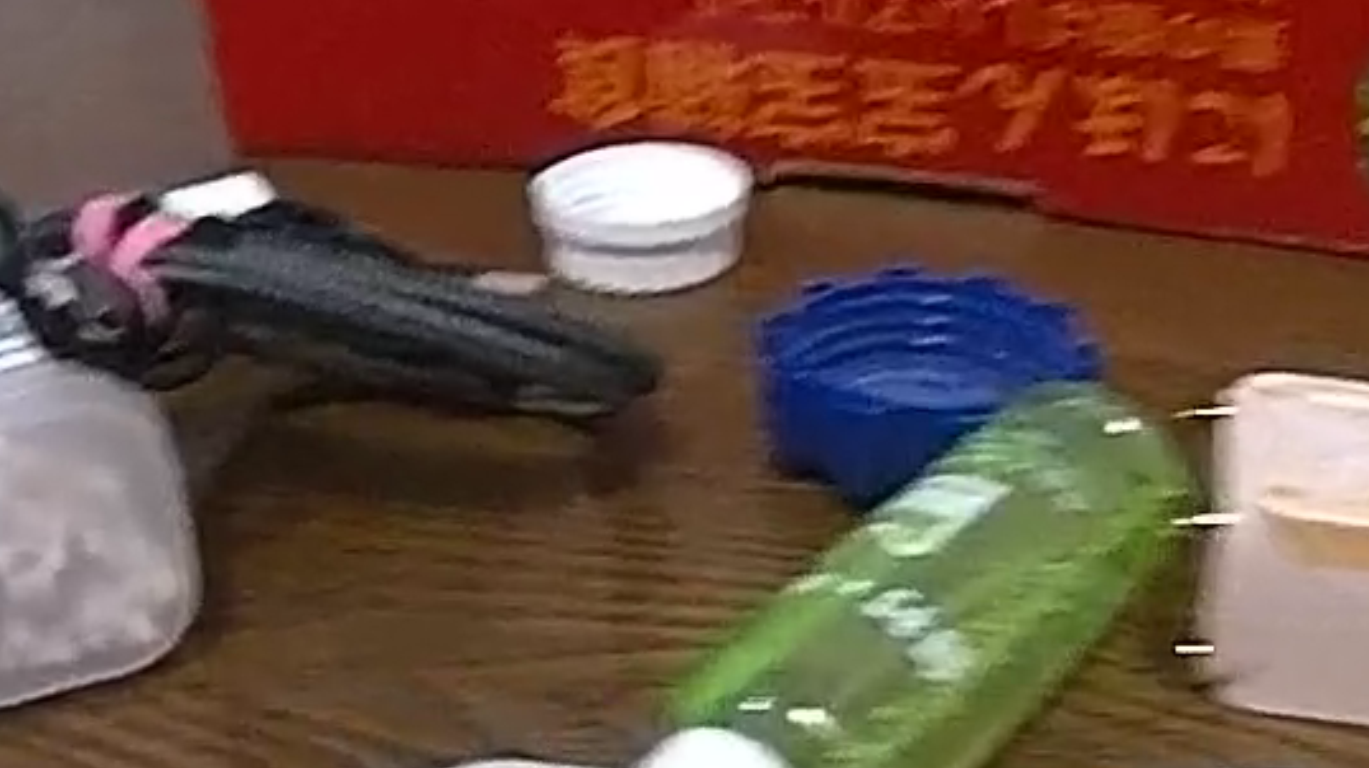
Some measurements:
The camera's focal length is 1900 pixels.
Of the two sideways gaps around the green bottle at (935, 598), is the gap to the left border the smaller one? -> No.
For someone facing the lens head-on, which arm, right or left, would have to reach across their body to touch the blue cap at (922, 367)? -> Right.
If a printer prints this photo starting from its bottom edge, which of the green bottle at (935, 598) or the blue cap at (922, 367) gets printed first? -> The green bottle.
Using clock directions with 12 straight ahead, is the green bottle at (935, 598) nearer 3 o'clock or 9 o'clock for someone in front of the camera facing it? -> 9 o'clock.
